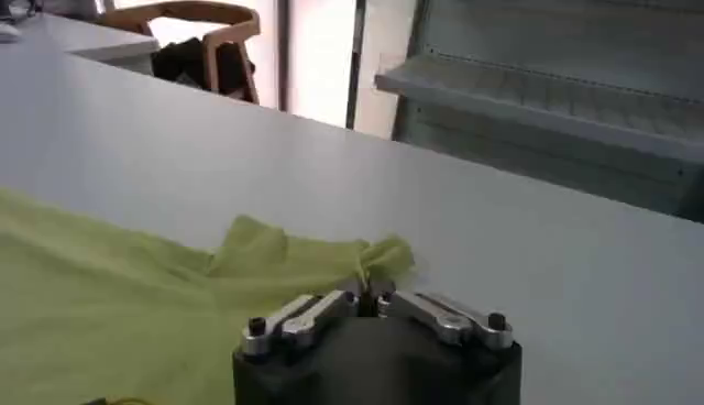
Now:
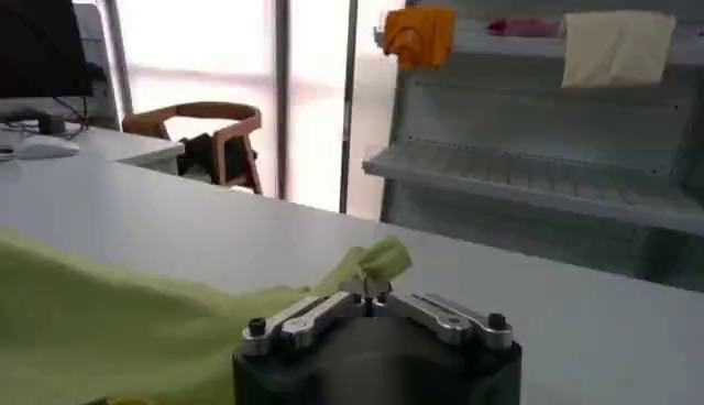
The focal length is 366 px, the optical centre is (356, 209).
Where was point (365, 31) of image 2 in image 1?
out of view
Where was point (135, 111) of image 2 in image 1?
[115, 8]
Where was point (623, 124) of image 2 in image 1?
[696, 42]
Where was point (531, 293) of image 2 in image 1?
[608, 250]
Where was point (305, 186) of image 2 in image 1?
[308, 105]
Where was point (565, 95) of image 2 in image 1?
out of view
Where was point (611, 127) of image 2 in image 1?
[679, 45]
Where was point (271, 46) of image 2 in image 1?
out of view
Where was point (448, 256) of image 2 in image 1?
[489, 193]
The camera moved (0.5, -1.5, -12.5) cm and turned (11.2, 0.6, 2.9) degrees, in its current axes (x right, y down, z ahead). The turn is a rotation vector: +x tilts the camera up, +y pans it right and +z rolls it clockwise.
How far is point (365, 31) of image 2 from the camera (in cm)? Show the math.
In image 1: out of view, so can't triangulate
Depth by eye ≈ 154.6 cm
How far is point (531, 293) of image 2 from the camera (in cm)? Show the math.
In image 1: (608, 250)
Lens distortion: small
Corrected for the turn = (608, 250) rotated by (-11.2, -0.6, -2.9) degrees = (616, 311)
Parallax in x = 616 - 531 = 85 px
Pixels from centre = 616 - 356 = 260 px
Depth = (focal length * move right - pixels from centre * move ahead) / parallax = (366 * 0.5 - 260 * (-12.5)) / 85 = (183 - (-3250)) / 85 = 3433 / 85 = 40.4 cm
